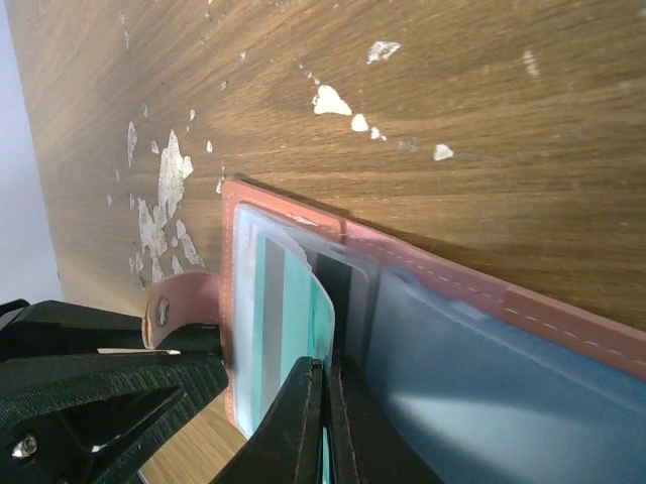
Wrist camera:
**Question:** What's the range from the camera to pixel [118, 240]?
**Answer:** about 270 millimetres

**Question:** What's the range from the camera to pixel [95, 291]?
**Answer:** about 364 millimetres

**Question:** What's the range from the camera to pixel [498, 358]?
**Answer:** about 73 millimetres

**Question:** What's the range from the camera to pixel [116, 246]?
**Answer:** about 277 millimetres

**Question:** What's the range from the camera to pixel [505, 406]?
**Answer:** about 73 millimetres

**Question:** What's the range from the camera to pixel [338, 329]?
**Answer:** about 106 millimetres

